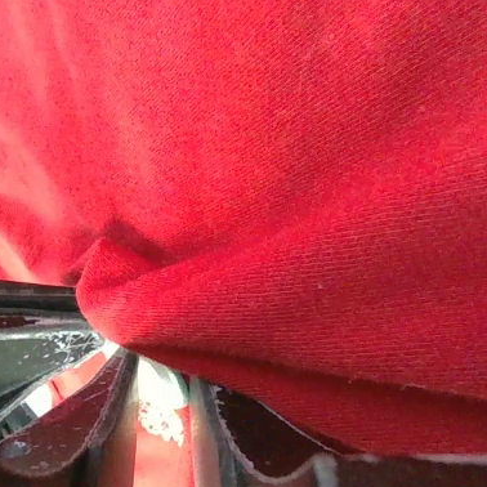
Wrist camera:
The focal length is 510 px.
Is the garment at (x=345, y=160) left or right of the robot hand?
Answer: right
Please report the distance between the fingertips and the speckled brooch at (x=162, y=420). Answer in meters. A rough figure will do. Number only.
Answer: 0.04
